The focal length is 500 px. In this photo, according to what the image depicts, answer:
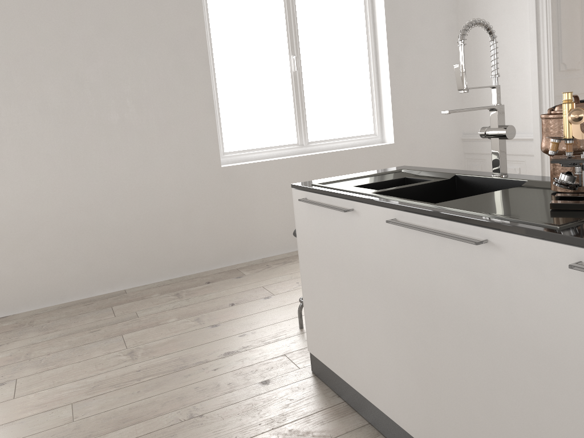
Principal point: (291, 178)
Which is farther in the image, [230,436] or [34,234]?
[34,234]

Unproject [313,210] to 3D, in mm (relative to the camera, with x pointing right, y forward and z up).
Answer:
(88, 2082, -130)

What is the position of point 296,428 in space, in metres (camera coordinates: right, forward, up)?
(0.02, 1.94, -0.96)

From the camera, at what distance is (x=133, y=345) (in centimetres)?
283

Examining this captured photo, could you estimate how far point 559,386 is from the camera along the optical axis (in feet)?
3.66

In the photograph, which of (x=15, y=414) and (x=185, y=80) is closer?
(x=15, y=414)

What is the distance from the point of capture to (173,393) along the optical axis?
89.6 inches

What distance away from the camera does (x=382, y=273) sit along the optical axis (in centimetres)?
169

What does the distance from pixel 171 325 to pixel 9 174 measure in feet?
5.19

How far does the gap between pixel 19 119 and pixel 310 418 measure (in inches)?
111

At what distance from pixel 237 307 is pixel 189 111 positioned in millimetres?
1612

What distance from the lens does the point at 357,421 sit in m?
1.94

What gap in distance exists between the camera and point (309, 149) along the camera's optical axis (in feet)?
15.3

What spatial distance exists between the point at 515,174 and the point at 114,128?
2873 mm

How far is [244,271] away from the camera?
4006 mm

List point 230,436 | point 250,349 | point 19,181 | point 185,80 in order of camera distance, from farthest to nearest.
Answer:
point 185,80
point 19,181
point 250,349
point 230,436

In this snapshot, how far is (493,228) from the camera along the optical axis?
123 centimetres

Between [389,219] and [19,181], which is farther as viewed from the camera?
[19,181]

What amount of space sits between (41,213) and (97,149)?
586 mm

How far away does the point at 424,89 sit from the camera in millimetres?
4972

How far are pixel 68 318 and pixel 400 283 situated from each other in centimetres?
259

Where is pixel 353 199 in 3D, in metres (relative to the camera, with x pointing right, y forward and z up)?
(0.22, 1.79, -0.08)

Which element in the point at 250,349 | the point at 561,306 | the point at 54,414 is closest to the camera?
the point at 561,306
